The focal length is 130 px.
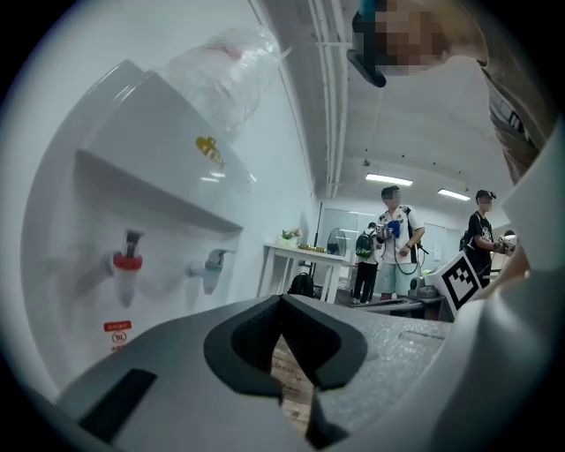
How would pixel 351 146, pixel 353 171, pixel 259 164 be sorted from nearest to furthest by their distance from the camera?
pixel 259 164
pixel 351 146
pixel 353 171

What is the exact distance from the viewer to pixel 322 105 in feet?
6.035

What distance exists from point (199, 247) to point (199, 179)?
107 mm

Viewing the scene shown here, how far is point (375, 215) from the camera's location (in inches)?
144.65

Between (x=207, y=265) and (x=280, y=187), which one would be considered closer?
(x=207, y=265)

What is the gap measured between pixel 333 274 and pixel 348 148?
3.580 metres

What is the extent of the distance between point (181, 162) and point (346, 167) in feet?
14.582

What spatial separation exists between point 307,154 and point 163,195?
8.105 ft

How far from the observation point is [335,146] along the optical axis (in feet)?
7.586

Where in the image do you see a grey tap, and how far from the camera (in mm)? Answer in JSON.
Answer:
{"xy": [211, 262], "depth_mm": 164}

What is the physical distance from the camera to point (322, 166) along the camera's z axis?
3.183 metres

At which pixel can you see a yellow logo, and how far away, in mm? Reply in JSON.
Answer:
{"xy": [209, 149], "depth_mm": 144}

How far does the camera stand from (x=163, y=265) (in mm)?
135

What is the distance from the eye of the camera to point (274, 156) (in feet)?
3.291

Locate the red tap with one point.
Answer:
(129, 262)

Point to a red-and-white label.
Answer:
[116, 332]

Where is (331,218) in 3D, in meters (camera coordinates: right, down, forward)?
(1.553, -0.223, 4.025)

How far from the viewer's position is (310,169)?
2.560 m

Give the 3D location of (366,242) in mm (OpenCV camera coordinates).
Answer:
(1649, 326, 2328)

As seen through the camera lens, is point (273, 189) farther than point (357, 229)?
No

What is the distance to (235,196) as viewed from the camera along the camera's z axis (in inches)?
8.22
